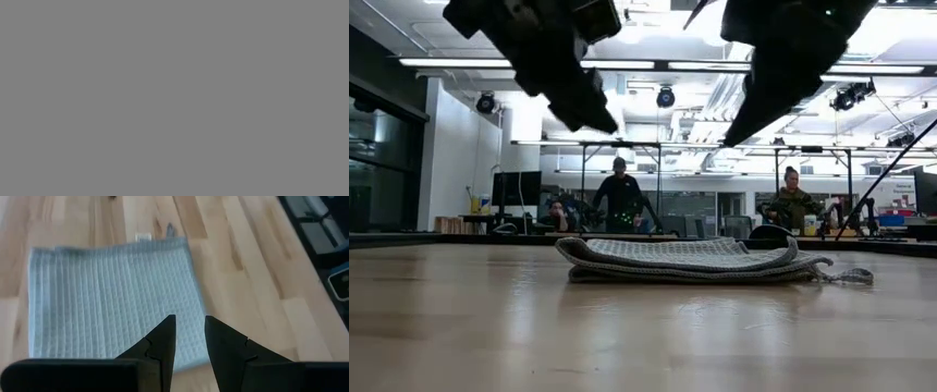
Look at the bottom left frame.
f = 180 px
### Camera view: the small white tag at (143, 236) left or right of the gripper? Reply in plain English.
To line up with the small white tag at (143, 236), the gripper must shift left.

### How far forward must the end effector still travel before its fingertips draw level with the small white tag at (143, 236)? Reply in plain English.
The axial distance from the jaws to the small white tag at (143, 236) is 201 millimeters.

